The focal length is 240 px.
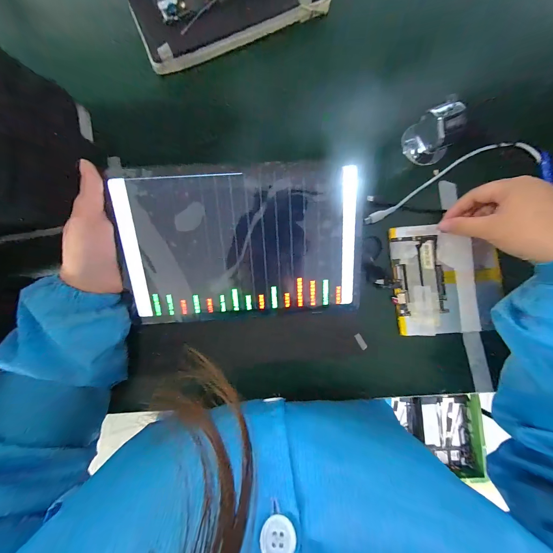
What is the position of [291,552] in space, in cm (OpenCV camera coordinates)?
(0.8, 14.9, 12.7)

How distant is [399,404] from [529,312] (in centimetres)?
69.4

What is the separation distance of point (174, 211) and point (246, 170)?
0.252 feet

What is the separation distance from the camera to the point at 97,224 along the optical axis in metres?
0.207

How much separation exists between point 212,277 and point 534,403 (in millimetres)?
326

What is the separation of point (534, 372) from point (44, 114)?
0.536m

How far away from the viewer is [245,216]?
0.225 meters

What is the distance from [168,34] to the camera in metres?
0.291

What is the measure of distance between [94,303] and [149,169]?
0.133 meters

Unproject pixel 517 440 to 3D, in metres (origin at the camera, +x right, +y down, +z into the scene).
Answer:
(0.228, 0.156, 0.224)

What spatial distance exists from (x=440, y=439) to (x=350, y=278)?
2.825ft

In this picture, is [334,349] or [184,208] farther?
[334,349]

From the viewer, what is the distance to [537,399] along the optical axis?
0.709 ft

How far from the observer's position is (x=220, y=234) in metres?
0.227

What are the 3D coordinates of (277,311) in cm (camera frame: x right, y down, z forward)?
(0.1, 3.7, 25.2)

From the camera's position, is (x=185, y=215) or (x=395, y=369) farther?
(x=395, y=369)

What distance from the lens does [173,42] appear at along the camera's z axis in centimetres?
29.1

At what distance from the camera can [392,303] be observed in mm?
277

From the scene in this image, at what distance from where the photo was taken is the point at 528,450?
216mm

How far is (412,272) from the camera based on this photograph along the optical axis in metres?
0.275

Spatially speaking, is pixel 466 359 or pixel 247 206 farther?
pixel 466 359
